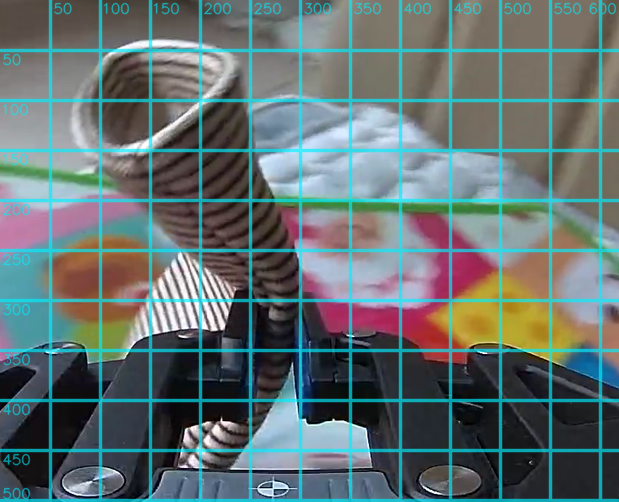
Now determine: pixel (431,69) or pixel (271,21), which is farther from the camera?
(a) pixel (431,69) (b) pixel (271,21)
(b) pixel (271,21)
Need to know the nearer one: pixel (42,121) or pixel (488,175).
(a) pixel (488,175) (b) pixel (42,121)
(a) pixel (488,175)
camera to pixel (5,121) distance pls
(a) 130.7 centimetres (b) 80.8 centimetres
(b) 80.8 centimetres
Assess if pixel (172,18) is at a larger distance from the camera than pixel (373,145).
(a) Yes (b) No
(a) Yes
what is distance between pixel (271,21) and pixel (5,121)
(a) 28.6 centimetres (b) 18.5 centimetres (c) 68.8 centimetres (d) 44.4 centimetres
(c) 68.8 centimetres
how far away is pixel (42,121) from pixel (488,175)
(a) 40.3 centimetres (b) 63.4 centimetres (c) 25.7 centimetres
(b) 63.4 centimetres
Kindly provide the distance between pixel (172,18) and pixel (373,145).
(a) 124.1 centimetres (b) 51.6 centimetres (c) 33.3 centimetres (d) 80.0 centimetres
(d) 80.0 centimetres
